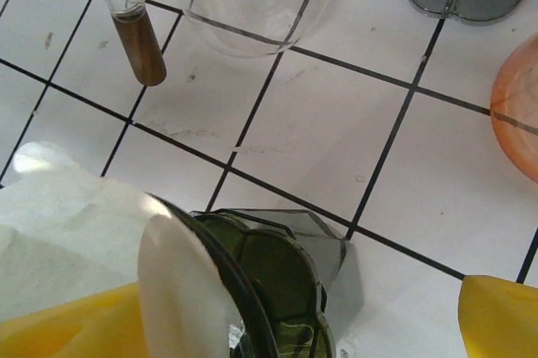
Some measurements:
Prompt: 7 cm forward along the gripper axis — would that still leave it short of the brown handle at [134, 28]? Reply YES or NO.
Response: YES

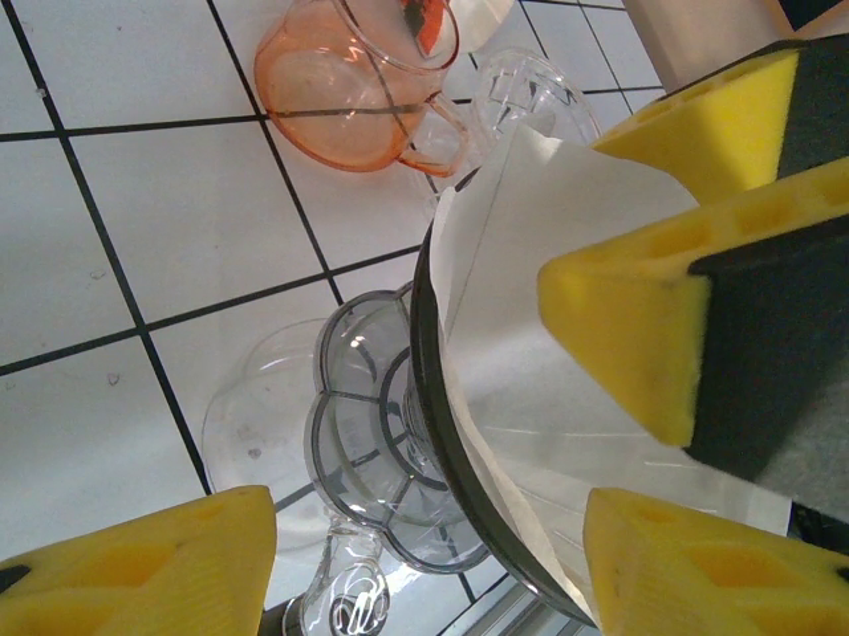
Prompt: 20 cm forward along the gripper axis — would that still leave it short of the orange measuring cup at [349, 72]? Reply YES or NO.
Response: YES

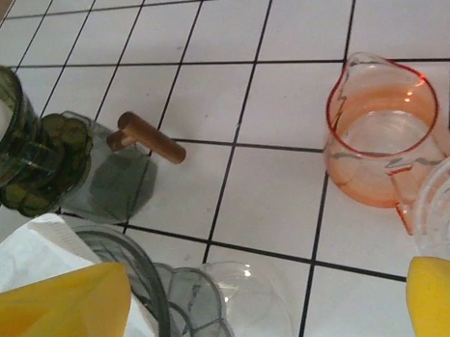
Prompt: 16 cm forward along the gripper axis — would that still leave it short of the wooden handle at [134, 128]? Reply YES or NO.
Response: YES

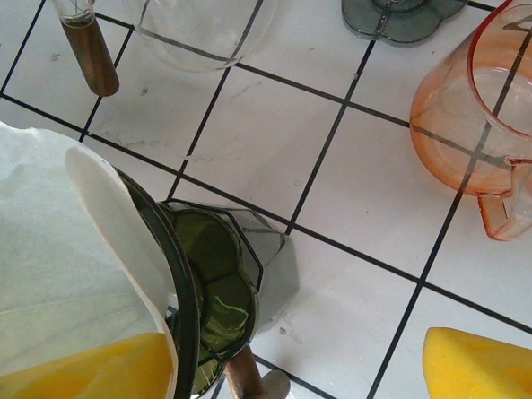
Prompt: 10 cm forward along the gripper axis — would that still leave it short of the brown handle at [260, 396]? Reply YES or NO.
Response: NO

